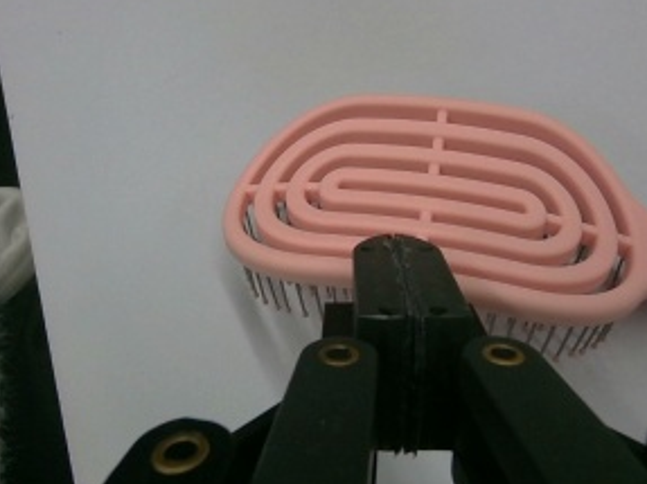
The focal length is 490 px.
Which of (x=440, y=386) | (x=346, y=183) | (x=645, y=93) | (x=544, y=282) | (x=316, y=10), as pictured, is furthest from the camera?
(x=316, y=10)

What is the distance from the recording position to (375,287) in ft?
0.284

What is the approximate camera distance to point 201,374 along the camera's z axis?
14.6 centimetres

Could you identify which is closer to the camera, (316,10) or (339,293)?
(339,293)

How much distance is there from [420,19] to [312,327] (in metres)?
0.161

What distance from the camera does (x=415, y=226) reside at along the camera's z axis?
0.393 ft

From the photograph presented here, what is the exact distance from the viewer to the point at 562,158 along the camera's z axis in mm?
129

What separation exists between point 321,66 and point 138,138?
83 mm

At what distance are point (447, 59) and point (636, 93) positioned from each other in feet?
0.250

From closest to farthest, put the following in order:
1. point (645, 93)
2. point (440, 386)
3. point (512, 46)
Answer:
point (440, 386), point (645, 93), point (512, 46)

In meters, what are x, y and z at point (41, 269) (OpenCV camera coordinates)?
(-0.097, 0.009, 0.174)

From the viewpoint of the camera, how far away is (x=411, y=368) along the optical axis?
0.252 ft

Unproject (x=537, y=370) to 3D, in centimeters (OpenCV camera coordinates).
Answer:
(2.9, 1.7, 6.4)

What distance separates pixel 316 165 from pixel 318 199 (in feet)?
0.033

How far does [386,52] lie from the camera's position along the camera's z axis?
21.6 cm

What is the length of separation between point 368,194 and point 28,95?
18.4cm

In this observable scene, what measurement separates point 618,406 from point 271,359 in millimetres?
96

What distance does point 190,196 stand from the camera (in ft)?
0.603

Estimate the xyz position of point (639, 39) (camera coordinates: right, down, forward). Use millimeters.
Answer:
(135, -87, 201)

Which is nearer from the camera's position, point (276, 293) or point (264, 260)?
point (264, 260)

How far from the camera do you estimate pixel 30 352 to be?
25.3 cm

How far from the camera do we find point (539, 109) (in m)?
0.187
